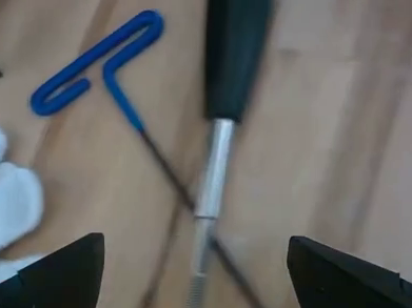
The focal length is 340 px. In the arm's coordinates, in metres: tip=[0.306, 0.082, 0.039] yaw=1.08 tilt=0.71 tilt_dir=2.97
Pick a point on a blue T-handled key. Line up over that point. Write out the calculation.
Blue T-handled key: at (106, 69)
Spot straight below the gripper: (212, 264)
Gap right in the image ≈ -0.045 m
Gap up in the image ≈ 0.094 m
Image right, in the arm's axes = (cos(yaw), sin(yaw)) = (cos(1.08), sin(1.08)) = (0.471, 0.882)
Image up, in the arm's axes = (-sin(yaw), cos(yaw)) = (-0.882, 0.471)
Move = gap right × image right + gap up × image up = -0.045 × (0.471, 0.882) + 0.094 × (-0.882, 0.471) = (-0.104, 0.005) m
Target = tip + move = (0.306, 0.082) + (-0.104, 0.005) = (0.202, 0.087) m
Length of the move = √((-0.104)² + 0.005²) = 0.104 m
Lined up before the move (within 0.02 m)? 0.104 ≥ 0.02, so no
